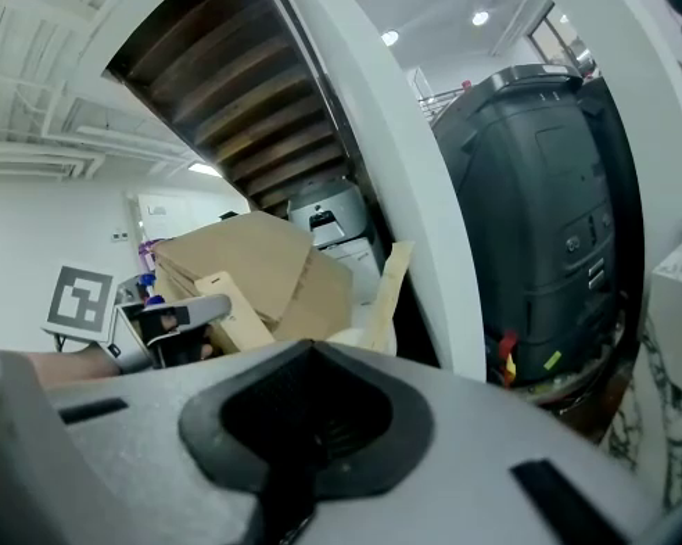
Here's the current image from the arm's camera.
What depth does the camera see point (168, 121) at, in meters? About 1.081 meters.
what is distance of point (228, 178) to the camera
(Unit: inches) About 71.5 inches.
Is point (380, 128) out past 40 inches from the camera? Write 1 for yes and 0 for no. 0
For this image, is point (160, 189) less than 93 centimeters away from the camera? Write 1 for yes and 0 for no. 0
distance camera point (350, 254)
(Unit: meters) About 0.922 meters.
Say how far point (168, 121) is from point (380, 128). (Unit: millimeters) About 1796 millimeters.
